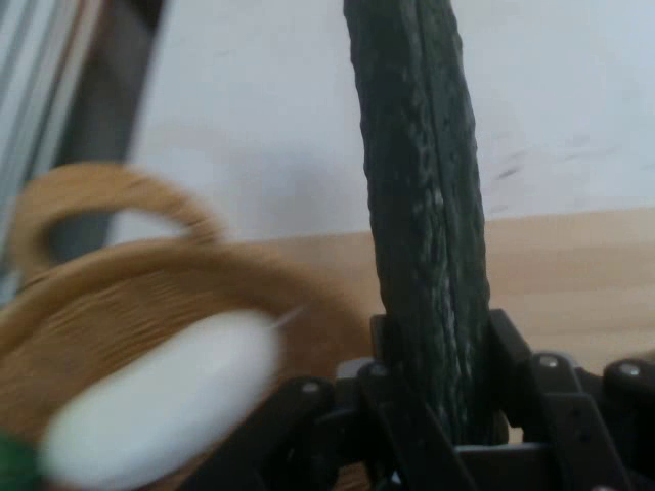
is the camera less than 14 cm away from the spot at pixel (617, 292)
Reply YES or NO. NO
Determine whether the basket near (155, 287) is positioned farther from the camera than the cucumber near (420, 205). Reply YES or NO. YES
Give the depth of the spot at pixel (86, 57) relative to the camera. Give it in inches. 18.9 in
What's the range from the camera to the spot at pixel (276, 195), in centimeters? 39.8 cm
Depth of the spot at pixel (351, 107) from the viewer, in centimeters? 41.1 cm
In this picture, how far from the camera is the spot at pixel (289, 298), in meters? 0.321 m
